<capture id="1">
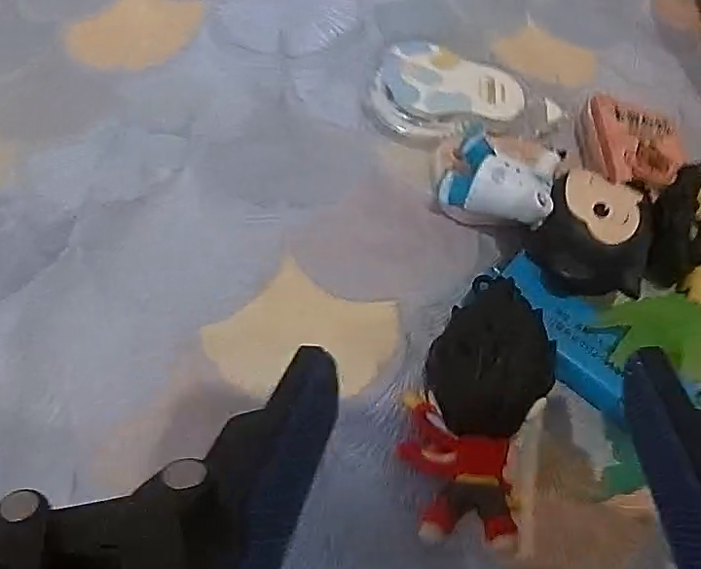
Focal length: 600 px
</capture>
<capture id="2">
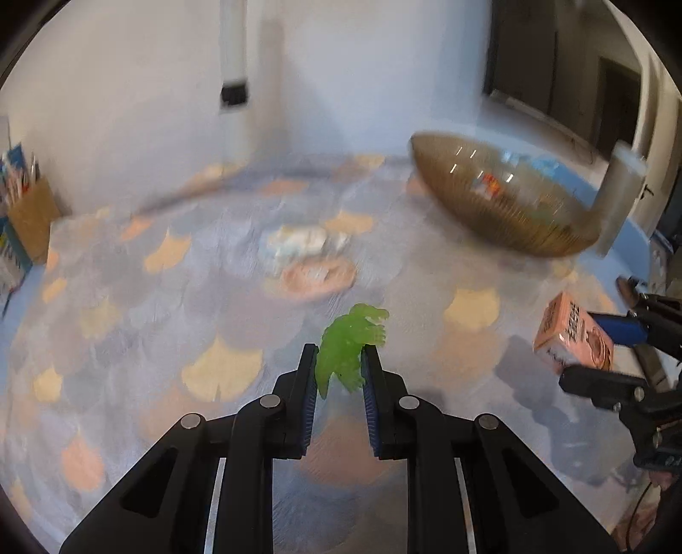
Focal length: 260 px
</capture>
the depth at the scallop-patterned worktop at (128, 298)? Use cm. 18.0
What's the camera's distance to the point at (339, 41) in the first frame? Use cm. 22.0
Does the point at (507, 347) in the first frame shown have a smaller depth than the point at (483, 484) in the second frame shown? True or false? false
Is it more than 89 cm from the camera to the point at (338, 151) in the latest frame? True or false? false
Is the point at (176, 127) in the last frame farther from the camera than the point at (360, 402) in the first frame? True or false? true
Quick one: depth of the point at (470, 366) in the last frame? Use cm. 15.6
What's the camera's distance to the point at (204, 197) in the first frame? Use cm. 18.5
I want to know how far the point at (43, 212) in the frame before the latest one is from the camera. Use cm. 17.1
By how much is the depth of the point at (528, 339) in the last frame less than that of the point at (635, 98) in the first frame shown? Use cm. 8.5
